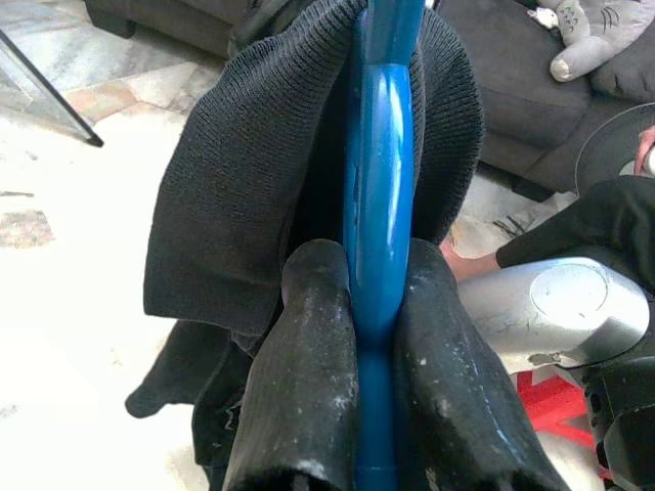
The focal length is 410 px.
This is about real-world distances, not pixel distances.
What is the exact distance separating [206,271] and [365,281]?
9.3cm

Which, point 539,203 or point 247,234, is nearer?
point 247,234

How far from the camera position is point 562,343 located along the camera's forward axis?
30.1 centimetres

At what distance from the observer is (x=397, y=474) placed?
0.065 meters

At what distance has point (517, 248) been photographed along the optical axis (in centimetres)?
79.2

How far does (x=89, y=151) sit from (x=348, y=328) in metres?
1.160

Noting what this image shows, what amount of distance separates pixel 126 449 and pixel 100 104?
0.900 metres

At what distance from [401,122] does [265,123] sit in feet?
0.144

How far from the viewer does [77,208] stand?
92.7cm

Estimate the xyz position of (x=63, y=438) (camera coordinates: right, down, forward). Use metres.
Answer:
(-0.449, 0.316, 0.683)

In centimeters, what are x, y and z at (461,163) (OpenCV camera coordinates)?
(3.6, -2.4, 11.5)

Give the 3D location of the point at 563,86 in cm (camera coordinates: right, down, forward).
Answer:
(68.0, -48.0, 119.8)

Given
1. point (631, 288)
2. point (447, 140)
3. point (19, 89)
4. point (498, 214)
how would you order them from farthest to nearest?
point (498, 214), point (19, 89), point (631, 288), point (447, 140)

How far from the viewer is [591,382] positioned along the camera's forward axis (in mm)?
297

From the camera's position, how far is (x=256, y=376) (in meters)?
0.062

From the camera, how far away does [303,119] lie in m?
0.098

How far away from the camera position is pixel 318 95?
93 millimetres

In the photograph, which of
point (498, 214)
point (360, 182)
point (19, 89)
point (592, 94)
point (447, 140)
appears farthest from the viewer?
point (498, 214)

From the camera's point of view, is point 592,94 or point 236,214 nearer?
point 236,214

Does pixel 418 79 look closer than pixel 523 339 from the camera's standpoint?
Yes

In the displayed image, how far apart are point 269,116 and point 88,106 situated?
1.246 meters

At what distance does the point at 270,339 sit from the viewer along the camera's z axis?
6.7cm

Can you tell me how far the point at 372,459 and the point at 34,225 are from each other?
1039 mm
